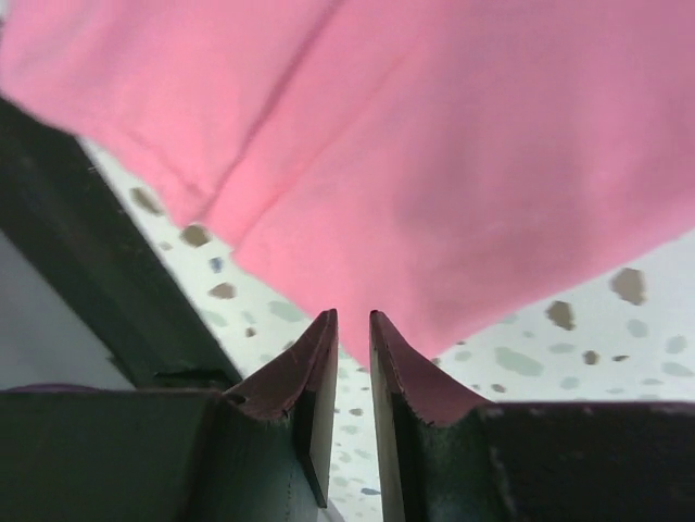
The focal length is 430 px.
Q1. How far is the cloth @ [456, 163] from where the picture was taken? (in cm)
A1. Roughly 16.3 centimeters

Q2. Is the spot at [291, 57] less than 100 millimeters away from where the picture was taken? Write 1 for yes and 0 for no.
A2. 0

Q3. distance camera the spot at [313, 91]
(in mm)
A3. Roughly 161 millimeters

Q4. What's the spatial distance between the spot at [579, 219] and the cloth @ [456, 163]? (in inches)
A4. Roughly 2.0 inches

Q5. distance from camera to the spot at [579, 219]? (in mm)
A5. Roughly 163 millimeters

